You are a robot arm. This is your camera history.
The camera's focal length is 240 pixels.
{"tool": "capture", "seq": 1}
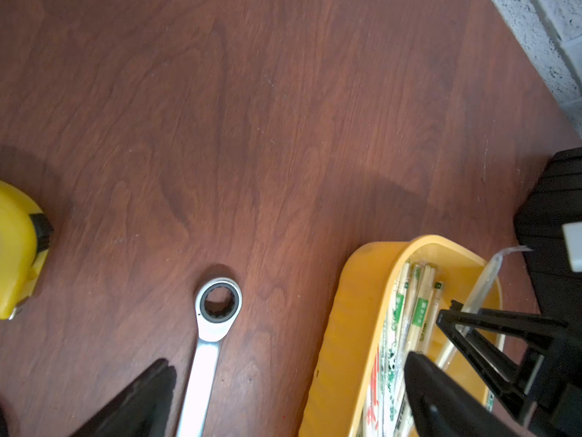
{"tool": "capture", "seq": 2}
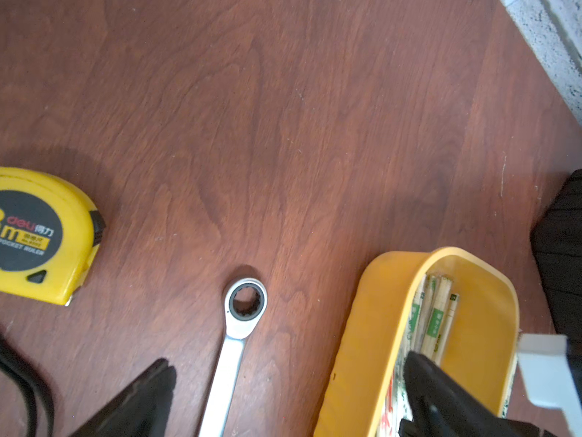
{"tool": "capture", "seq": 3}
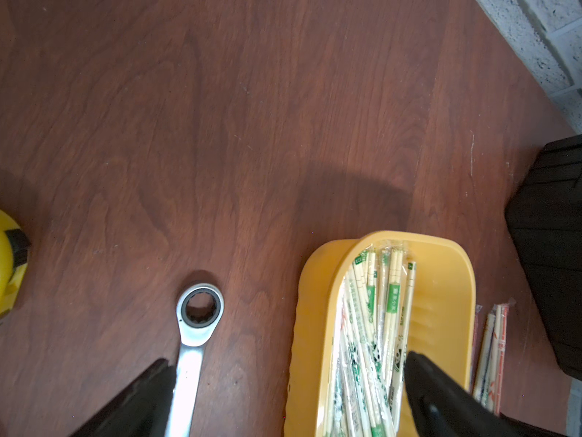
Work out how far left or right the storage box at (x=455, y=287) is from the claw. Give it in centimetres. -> 15.8 right
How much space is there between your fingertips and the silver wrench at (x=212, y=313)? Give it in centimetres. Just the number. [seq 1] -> 9.3
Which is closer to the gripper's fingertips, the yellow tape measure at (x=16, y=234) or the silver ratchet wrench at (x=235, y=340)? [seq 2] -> silver ratchet wrench
